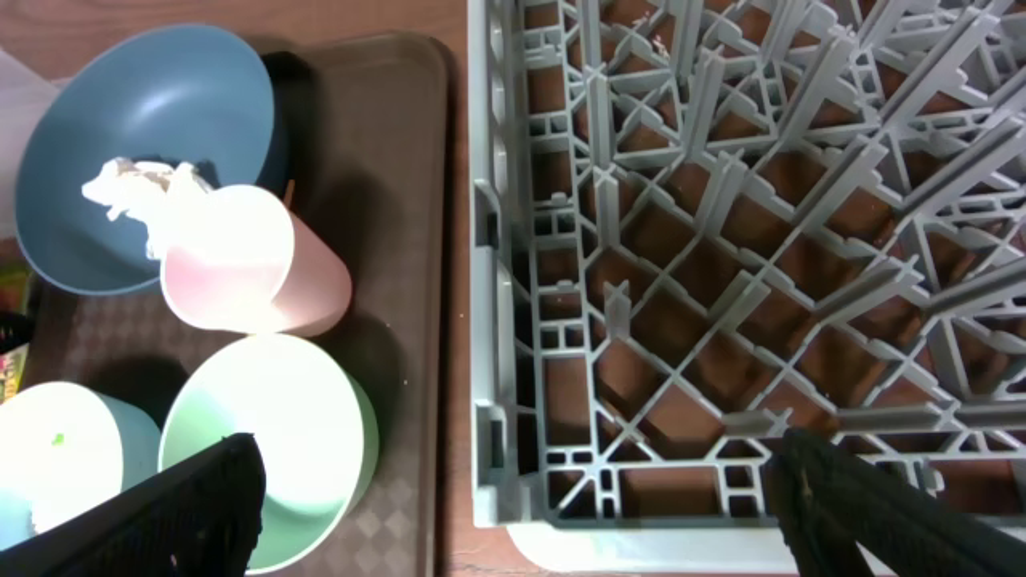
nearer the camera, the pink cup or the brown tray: pink cup
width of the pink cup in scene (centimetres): 8.7
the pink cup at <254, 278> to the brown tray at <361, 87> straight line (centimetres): 16.9
